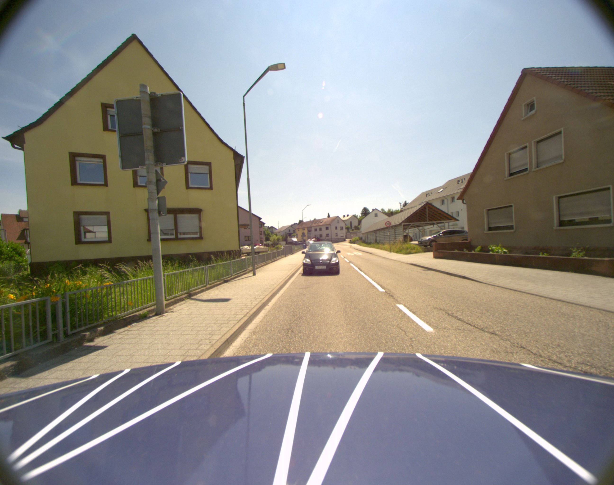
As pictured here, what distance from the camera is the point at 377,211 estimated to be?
6285 cm

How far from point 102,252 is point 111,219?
1699 mm

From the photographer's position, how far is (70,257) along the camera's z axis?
1034 centimetres

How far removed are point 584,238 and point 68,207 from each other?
22.4 m

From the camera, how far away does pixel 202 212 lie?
40.2 feet

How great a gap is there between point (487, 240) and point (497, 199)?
7.93 feet

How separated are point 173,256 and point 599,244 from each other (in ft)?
60.9

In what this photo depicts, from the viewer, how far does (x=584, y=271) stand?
6979 mm

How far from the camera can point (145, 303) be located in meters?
4.86

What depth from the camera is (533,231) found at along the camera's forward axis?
1028 centimetres

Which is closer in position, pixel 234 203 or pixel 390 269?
pixel 390 269

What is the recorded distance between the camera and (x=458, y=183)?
39.7 metres

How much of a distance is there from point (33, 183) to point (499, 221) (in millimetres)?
23555

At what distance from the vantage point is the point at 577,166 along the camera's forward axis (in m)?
8.54

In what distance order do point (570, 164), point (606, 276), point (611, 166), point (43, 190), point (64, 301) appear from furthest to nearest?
point (43, 190) > point (570, 164) > point (611, 166) > point (606, 276) > point (64, 301)

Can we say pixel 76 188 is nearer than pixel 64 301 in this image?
No

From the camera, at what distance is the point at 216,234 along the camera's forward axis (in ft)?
41.0

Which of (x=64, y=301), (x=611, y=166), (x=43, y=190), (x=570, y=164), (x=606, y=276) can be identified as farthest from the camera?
(x=43, y=190)

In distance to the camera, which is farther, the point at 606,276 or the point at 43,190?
the point at 43,190

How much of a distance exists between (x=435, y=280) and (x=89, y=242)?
53.2 feet

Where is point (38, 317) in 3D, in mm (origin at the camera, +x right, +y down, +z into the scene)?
(-3544, 951, 2829)

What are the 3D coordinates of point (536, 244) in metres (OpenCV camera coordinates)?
(10.77, -0.02, 10.16)

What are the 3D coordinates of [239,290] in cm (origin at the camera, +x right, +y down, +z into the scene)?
(-236, 155, 738)
